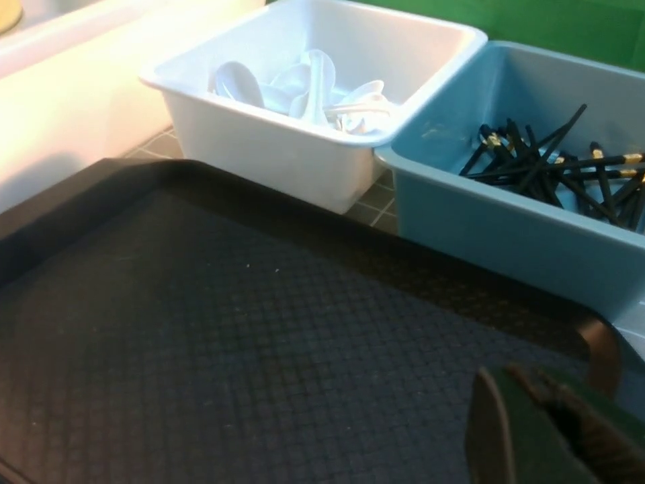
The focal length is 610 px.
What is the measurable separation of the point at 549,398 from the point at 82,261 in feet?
1.349

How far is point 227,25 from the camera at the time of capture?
57.7cm

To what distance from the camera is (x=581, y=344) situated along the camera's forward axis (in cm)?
41.4

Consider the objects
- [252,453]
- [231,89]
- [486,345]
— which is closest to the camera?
[252,453]

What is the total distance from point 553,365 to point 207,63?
1.255 ft

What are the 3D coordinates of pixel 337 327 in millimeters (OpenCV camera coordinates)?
(10, 58, 410)

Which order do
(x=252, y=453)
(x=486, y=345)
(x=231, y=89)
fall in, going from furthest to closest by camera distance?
(x=231, y=89)
(x=486, y=345)
(x=252, y=453)

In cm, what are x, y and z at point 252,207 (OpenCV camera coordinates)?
(-5.9, -2.9, 51.3)

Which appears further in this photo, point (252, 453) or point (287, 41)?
point (287, 41)

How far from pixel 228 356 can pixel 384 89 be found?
407 mm

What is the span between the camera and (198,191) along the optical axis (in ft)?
1.734

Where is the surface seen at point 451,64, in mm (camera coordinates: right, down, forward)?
(115, -159, 557)

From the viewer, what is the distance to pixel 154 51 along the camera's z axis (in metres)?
0.543

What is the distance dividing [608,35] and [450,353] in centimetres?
38.3

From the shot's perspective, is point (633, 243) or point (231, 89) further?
point (231, 89)

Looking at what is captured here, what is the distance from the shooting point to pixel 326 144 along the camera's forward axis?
448mm

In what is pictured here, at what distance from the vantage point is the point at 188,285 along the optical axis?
433 millimetres

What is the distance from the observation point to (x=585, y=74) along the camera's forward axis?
0.591 meters

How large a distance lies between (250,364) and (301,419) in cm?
5.2

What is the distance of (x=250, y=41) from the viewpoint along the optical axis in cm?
60.5

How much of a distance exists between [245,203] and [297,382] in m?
0.194

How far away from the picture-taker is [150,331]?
39.5 cm
